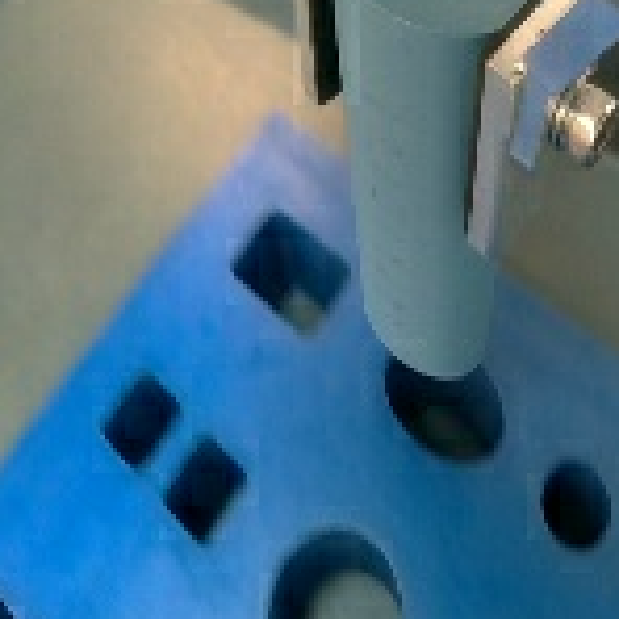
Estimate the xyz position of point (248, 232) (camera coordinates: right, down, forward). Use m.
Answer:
(-0.024, -0.024, 0.266)

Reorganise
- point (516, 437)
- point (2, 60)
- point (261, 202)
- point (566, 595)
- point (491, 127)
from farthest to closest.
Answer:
point (2, 60) → point (261, 202) → point (516, 437) → point (566, 595) → point (491, 127)

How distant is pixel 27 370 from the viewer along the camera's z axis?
0.32 metres

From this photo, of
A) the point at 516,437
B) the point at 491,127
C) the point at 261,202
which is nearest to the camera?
the point at 491,127

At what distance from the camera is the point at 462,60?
10.9 cm

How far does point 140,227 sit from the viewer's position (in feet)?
1.11

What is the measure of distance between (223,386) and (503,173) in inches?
5.82

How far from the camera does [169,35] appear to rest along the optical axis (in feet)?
1.27

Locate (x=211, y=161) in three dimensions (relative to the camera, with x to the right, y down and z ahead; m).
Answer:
(-0.051, -0.059, 0.347)

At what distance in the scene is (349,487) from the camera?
0.722ft

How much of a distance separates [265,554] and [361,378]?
2.17 inches

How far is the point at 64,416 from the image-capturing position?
24.8 cm

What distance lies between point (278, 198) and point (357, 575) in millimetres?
116

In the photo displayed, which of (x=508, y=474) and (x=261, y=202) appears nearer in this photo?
(x=508, y=474)

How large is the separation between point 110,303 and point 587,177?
23.6 cm

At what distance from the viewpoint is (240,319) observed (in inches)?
9.88

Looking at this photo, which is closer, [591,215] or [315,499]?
[315,499]

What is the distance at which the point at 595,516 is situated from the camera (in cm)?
21.5

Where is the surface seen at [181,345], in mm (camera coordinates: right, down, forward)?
(-47, 10, 251)

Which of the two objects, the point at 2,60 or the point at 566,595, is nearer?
the point at 566,595

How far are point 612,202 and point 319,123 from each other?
0.15m

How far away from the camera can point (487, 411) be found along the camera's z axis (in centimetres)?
24.3

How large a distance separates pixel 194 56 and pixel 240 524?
23.0 centimetres
